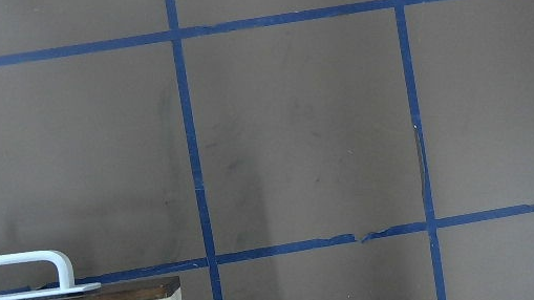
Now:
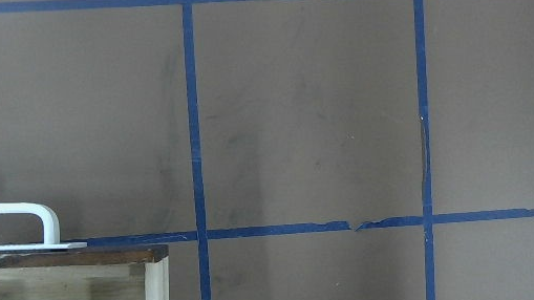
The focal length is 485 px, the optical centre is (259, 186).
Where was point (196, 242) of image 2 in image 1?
[207, 268]
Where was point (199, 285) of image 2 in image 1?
out of view
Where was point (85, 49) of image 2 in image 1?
[83, 93]
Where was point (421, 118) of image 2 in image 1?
[414, 126]
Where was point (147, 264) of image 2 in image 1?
out of view
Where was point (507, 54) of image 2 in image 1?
[492, 55]
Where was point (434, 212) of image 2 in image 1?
[437, 216]
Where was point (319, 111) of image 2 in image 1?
[314, 130]
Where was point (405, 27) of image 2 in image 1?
[390, 40]
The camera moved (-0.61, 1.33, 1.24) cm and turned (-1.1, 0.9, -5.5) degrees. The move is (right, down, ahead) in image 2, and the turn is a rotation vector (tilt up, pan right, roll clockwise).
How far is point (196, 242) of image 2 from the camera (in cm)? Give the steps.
Match in image 1: (207, 268)
Lens distortion: small
Corrected for the turn = (207, 268) rotated by (1.1, -0.9, 5.5) degrees = (192, 253)
Shift in y = 253 - 242 = 11 px
Pixels from centre = 253 - 186 = 67 px
Depth = (focal length × move down - pixels from centre × move ahead) / shift = (485 × 1.33 - 67 × 1.24) / 11 = (645.05 - 83.08) / 11 = 561.97 / 11 = 51.1 cm
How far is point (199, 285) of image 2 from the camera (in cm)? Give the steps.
Match in image 1: out of view, so can't triangulate
Estimated depth ≈ 50.8 cm
